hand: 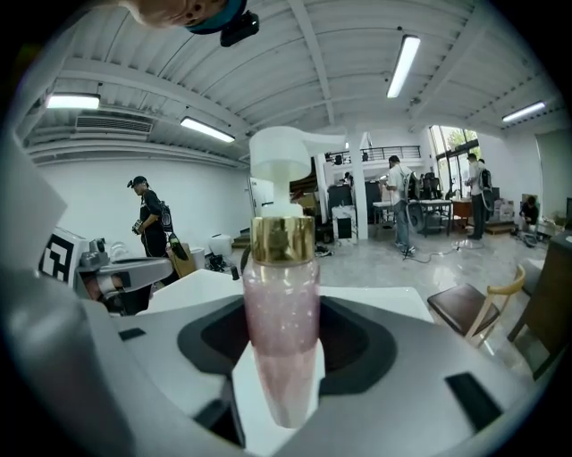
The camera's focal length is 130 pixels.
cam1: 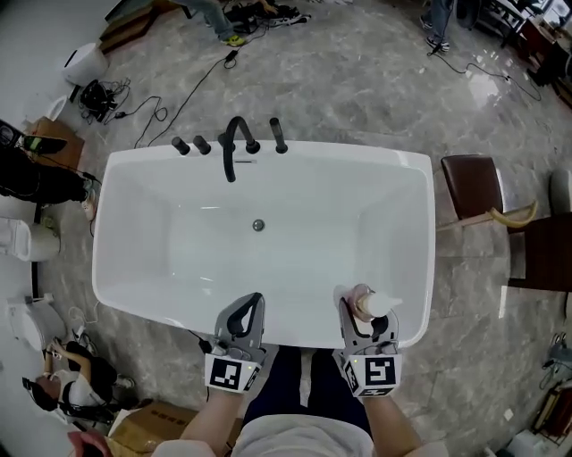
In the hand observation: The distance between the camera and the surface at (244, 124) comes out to 2.34 metres.
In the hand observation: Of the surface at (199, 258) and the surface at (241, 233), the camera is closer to the surface at (199, 258).
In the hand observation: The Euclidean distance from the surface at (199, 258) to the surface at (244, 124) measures 2.91 metres.
